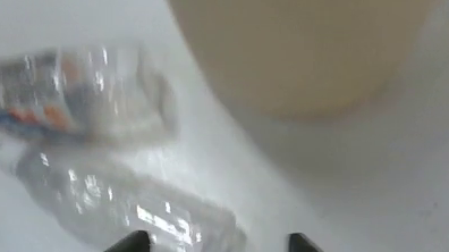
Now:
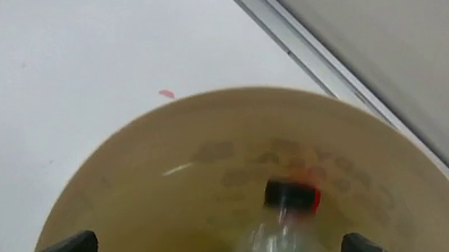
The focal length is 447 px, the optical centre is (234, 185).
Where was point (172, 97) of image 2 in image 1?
out of view
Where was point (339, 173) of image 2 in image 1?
out of view
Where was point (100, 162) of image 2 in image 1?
out of view
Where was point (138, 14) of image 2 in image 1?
out of view
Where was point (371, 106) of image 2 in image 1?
out of view
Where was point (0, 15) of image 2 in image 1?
out of view
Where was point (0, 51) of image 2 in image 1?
out of view
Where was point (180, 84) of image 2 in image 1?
out of view
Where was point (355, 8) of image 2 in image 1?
out of view
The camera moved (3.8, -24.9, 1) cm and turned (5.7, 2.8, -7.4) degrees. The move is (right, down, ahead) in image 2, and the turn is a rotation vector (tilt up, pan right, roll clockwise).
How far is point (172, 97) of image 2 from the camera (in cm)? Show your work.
In image 1: out of view, so can't triangulate
Depth ~ 54.5 cm
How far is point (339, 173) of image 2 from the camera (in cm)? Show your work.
In image 1: out of view, so can't triangulate
Depth ~ 30.3 cm
